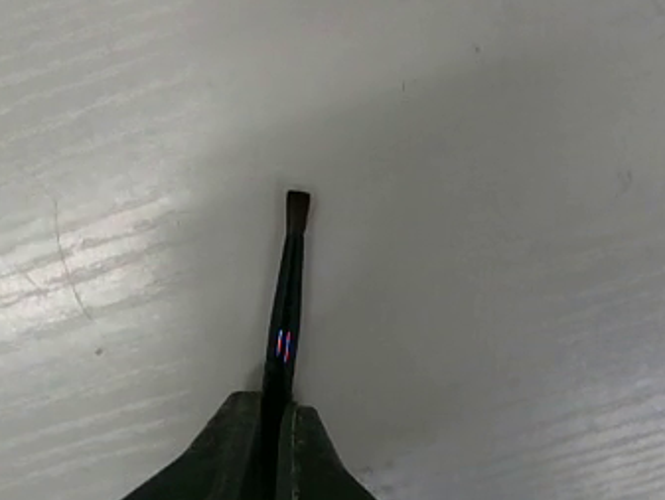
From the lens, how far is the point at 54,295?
142mm

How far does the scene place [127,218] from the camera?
0.461ft

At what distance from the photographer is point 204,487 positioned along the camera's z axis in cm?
9.4

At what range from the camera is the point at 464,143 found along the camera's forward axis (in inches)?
5.55

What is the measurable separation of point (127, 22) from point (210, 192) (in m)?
0.03

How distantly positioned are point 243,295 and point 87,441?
0.04 metres

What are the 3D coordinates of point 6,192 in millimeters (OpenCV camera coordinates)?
(-59, -10, 139)

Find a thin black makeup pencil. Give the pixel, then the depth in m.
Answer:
(289, 281), 0.143 m

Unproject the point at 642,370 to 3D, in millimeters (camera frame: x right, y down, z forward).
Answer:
(59, 23, 149)

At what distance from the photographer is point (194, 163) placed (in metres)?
0.14

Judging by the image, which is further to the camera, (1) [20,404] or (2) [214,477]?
(1) [20,404]

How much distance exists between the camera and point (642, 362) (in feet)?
0.49

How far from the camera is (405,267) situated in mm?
144

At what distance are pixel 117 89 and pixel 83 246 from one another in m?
0.03

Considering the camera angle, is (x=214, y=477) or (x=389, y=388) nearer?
(x=214, y=477)

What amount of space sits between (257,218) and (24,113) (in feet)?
0.15

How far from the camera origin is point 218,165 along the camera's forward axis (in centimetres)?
14.0
